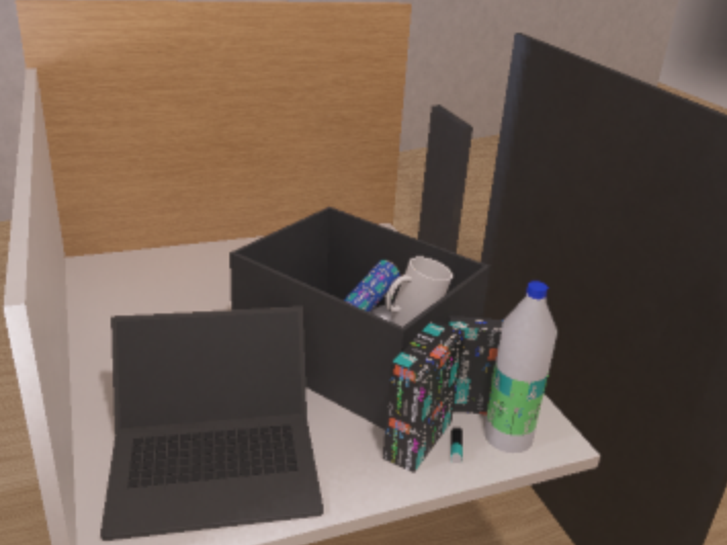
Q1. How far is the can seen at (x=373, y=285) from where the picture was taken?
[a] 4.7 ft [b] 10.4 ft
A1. [a]

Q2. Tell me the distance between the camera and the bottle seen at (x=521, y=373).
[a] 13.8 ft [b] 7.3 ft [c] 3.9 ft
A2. [c]

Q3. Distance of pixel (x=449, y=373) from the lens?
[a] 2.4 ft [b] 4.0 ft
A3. [b]

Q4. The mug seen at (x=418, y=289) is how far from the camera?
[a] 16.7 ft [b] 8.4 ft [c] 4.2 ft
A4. [c]

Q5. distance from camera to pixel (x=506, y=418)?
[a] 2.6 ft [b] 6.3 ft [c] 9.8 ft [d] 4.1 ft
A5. [d]

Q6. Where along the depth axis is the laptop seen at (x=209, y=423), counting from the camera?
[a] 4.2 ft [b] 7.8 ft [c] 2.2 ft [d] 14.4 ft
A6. [a]

